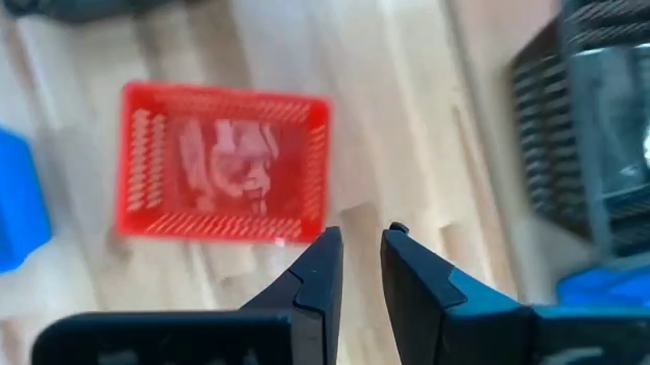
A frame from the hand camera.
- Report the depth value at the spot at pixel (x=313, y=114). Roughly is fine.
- It's roughly 28 cm from the lens.
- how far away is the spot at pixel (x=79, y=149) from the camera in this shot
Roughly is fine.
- About 29 cm from the camera.
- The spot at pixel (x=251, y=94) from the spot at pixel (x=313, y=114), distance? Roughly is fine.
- roughly 5 cm
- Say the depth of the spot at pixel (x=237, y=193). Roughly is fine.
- Somewhere near 31 cm.
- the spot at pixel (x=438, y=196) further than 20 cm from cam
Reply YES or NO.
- YES
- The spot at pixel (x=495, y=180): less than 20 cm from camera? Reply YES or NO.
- NO
